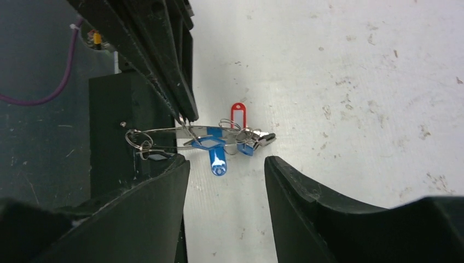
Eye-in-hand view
What's the remaining forward stroke to the red tag?
Answer:
17.2 centimeters
Compared with the jaws, is the red tag on the left or the right?
Answer:
Right
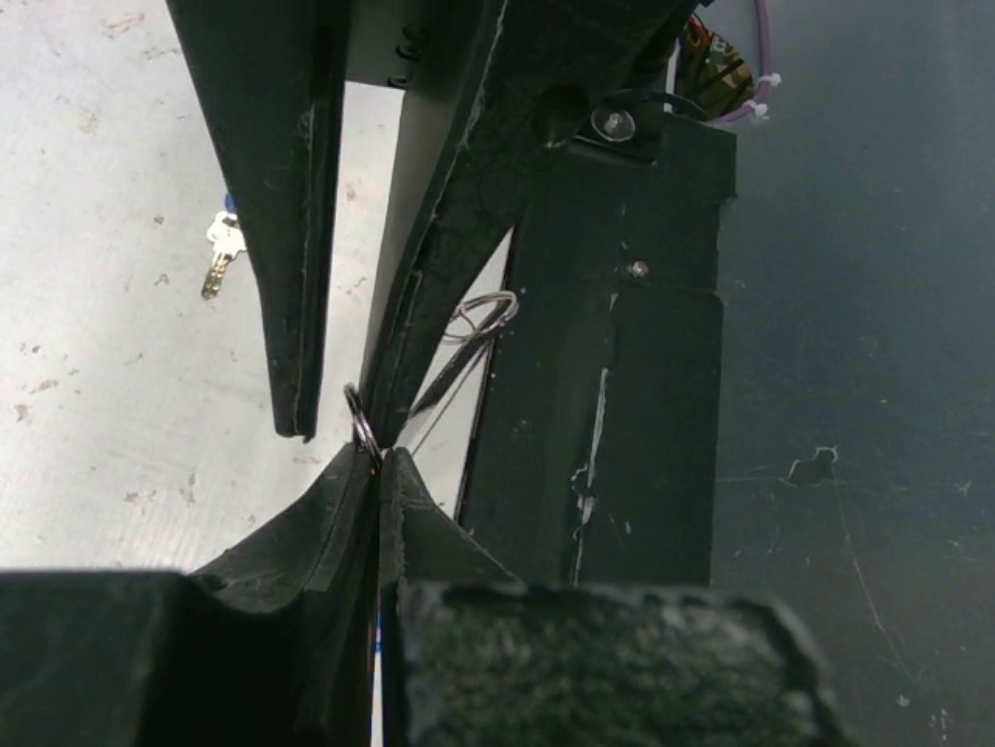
What's the remaining forward stroke to the key?
Answer:
21.0 centimeters
Compared with the jaws, is the key on the left or the right?
Answer:
Left
